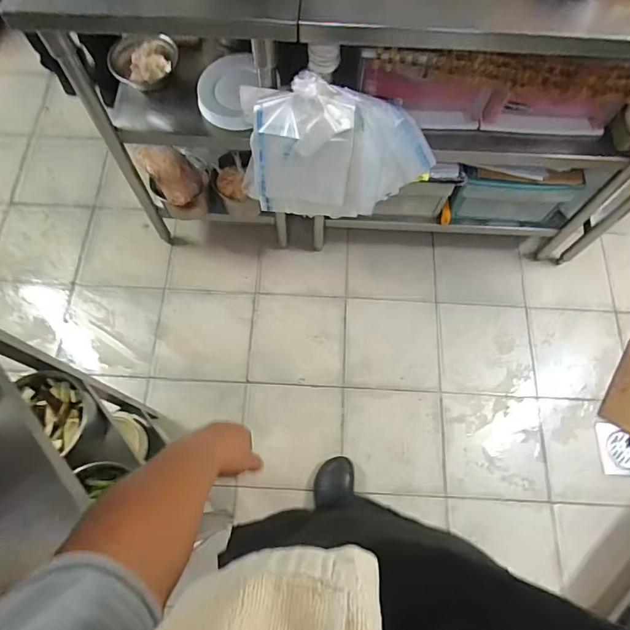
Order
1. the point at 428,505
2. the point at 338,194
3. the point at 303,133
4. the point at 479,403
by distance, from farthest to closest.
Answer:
the point at 479,403, the point at 428,505, the point at 338,194, the point at 303,133

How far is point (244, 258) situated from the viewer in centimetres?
160.6

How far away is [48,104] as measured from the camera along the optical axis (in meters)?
1.91

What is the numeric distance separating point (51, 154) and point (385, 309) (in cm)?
143.2

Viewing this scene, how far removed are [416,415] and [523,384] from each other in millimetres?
381

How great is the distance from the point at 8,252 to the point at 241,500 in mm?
1238

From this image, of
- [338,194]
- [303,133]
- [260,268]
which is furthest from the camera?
[260,268]

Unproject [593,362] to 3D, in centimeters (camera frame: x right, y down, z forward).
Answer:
(92.6, 15.8, 151.1)

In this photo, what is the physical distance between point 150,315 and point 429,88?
1.07m

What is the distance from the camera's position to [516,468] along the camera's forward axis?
134.8cm

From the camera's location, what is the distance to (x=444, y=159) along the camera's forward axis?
1.22 meters

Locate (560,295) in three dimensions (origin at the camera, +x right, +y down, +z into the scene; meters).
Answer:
(0.855, -0.067, 1.580)

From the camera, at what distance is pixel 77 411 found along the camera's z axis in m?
0.83

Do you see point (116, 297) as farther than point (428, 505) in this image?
Yes

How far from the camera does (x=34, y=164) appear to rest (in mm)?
1775

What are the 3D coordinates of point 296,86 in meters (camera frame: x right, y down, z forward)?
(-0.037, -0.451, 0.895)

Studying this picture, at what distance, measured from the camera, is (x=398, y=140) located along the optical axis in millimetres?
1070

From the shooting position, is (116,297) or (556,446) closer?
(556,446)

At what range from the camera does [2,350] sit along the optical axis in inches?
27.45

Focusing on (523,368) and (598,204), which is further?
(523,368)

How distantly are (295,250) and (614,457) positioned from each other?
1.22 m

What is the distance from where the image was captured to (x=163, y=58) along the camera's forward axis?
3.918 ft

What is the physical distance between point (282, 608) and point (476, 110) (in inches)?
47.31
